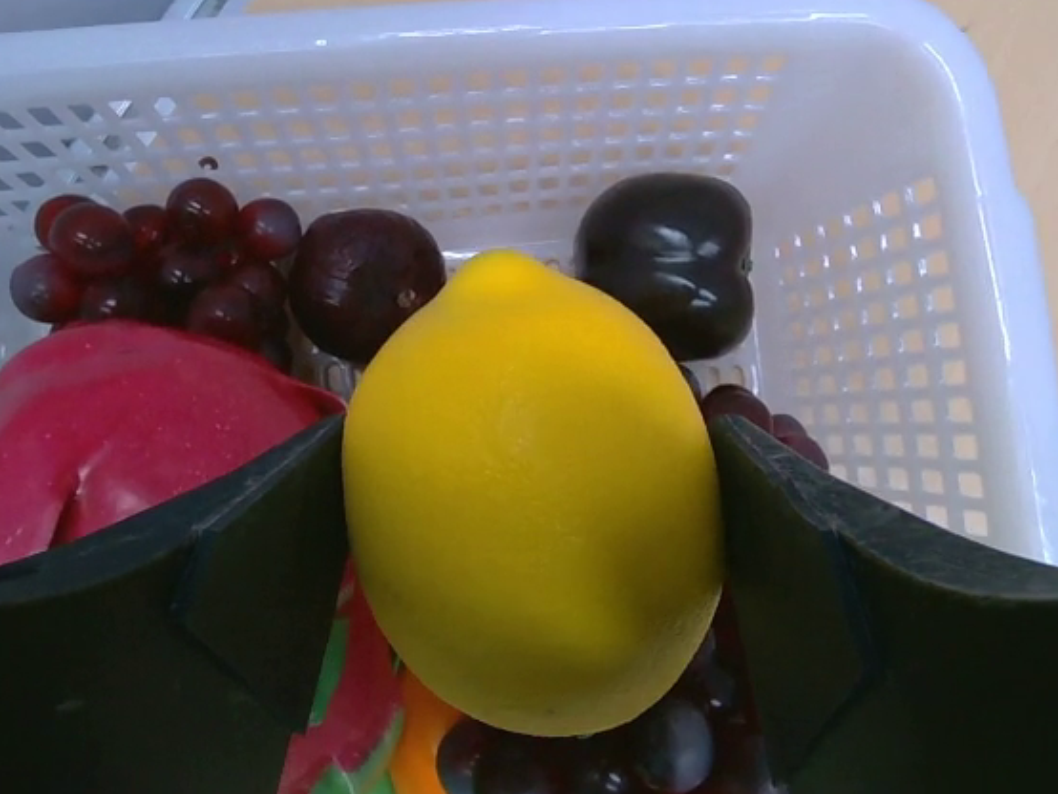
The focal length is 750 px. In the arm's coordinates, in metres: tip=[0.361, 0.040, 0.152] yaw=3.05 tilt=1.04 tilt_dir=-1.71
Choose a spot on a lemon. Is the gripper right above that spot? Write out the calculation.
Lemon: pixel (531, 470)
Spot straight below the gripper: (535, 429)
Gap right in the image ≈ -0.001 m
Gap up in the image ≈ -0.008 m
Image right, in the arm's axes = (cos(yaw), sin(yaw)) = (cos(3.05), sin(3.05)) = (-0.996, 0.091)
Image up, in the arm's axes = (-sin(yaw), cos(yaw)) = (-0.091, -0.996)
Move = gap right × image right + gap up × image up = -0.001 × (-0.996, 0.091) + (-0.008) × (-0.091, -0.996) = (0.002, 0.008) m
Goal = tip + move = (0.361, 0.040) + (0.002, 0.008) = (0.363, 0.048) m
Length of the move = √(0.002² + 0.008²) = 0.008 m
Lined up (within 0.02 m)? 0.008 < 0.02, so yes
